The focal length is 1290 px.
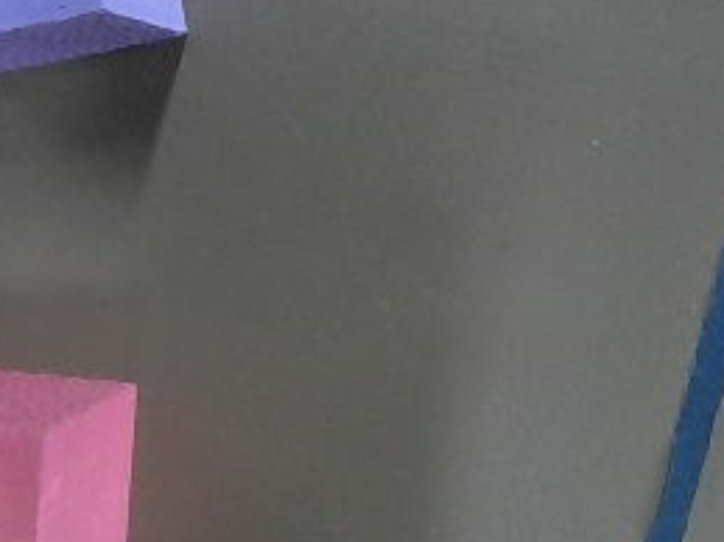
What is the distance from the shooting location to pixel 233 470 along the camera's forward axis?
367 millimetres

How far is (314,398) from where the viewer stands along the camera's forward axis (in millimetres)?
361

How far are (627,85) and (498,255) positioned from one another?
0.058m

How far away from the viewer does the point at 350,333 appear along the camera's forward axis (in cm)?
35.8

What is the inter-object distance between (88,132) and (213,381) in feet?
0.251

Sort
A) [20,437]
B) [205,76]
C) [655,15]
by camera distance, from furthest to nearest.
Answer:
[205,76], [655,15], [20,437]

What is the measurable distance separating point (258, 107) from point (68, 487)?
0.109 meters

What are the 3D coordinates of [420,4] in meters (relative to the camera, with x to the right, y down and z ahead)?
(0.016, -0.072, 0.346)

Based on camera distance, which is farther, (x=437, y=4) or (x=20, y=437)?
(x=437, y=4)

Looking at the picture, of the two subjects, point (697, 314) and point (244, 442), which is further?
point (244, 442)

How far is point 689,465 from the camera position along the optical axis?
344mm

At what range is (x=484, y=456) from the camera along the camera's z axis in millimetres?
354

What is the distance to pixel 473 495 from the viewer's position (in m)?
0.356

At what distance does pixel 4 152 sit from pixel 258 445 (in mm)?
107

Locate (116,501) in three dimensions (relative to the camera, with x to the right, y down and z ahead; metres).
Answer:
(-0.065, 0.062, 0.362)

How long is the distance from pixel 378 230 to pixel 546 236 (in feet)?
0.150

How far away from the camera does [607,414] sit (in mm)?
347

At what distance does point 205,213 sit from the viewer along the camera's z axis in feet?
1.187

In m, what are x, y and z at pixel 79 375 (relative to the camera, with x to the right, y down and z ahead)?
(-0.077, 0.029, 0.373)

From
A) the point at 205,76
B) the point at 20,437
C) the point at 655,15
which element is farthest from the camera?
the point at 205,76

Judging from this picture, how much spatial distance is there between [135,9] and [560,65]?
110 millimetres

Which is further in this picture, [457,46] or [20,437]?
[457,46]

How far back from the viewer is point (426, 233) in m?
0.351
